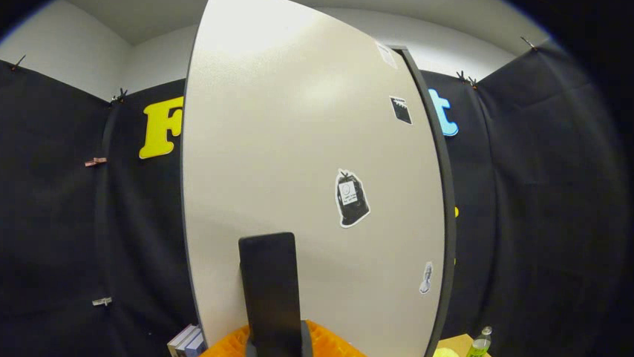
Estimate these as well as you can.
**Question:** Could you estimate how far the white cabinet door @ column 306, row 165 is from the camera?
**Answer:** 191 mm

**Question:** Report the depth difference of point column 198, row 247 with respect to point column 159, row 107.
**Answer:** -700 mm

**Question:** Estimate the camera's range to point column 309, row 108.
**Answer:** 209 mm

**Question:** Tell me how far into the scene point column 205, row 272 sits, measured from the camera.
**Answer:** 122 mm

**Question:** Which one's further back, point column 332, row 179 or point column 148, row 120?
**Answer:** Point column 148, row 120

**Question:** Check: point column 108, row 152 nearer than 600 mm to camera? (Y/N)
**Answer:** N

